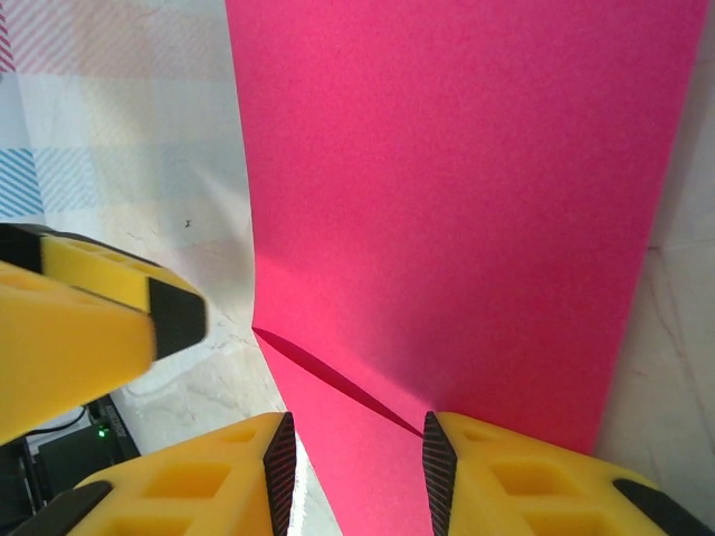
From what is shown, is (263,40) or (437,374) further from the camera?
(263,40)

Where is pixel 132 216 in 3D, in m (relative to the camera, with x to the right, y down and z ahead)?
(-0.126, -0.031, 0.249)

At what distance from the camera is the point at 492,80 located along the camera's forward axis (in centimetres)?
6.9

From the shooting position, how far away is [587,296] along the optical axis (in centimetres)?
6.6

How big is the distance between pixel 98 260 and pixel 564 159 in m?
0.142

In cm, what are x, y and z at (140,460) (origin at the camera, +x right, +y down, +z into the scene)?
(-3.4, 3.1, 7.0)

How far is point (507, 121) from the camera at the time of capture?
2.71 inches

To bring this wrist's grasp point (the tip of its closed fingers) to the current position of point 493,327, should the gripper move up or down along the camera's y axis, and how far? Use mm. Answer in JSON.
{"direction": "up", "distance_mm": 25}

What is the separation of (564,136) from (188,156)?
148 mm

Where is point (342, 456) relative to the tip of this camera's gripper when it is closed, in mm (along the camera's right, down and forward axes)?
(-4, 18, 33)

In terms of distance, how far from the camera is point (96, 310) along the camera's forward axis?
3.87 inches

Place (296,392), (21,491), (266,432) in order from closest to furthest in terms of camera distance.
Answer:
(266,432) → (296,392) → (21,491)

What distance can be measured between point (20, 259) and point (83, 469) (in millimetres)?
337

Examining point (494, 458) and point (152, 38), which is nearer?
point (494, 458)

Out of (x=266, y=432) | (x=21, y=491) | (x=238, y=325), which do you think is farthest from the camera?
(x=21, y=491)

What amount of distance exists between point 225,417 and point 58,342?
0.412 ft

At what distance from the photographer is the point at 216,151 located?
0.504 ft

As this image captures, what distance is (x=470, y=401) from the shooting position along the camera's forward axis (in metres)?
0.087

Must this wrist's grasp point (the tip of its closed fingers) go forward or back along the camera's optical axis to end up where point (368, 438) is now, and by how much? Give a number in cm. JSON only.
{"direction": "forward", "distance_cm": 2.1}

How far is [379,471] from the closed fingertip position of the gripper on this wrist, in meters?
0.028

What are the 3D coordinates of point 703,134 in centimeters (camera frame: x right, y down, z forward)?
(4.4, -1.7, 5.4)

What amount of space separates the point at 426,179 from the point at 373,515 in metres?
0.093

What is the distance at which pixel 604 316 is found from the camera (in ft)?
0.214

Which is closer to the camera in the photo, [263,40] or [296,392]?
[263,40]

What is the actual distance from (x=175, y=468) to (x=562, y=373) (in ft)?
0.213

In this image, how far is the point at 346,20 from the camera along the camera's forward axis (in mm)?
90

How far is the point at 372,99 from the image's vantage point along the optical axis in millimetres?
89
